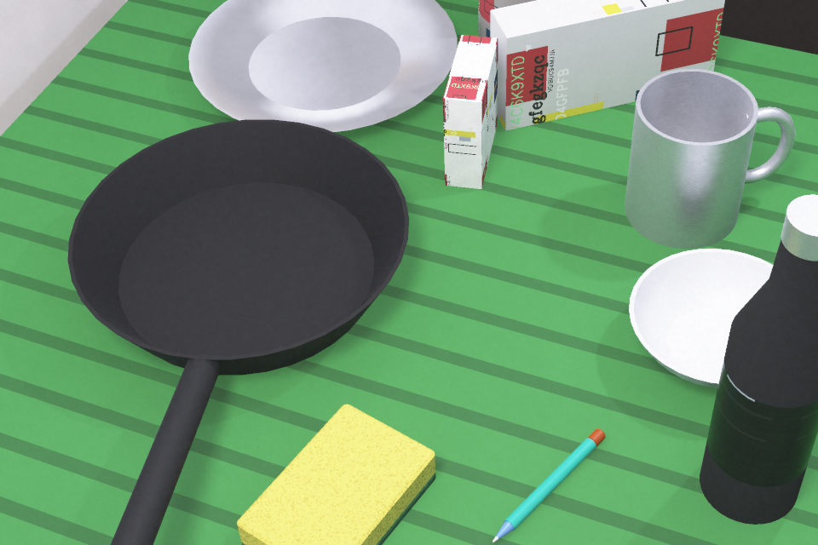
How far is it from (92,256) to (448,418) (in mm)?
284

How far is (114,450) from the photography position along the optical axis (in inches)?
33.58

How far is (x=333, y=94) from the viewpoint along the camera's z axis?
109.1 centimetres

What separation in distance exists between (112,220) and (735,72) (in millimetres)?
523

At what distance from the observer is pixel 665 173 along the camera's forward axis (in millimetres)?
913

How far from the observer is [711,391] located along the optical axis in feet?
2.844

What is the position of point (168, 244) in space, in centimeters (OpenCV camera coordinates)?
(-17.9, -2.1, 97.6)

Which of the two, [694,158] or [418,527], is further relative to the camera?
[694,158]

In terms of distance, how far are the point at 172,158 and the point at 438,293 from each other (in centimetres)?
23.3

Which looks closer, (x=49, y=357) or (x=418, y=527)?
(x=418, y=527)

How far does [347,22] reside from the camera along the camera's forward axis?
116.0 centimetres

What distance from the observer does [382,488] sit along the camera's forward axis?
31.14 inches

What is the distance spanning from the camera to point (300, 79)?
110.6 cm

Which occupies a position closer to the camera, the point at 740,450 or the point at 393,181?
the point at 740,450

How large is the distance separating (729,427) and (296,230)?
374mm

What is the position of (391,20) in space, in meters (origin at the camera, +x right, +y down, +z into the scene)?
(-0.015, -0.222, 1.153)

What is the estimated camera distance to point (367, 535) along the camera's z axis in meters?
0.771
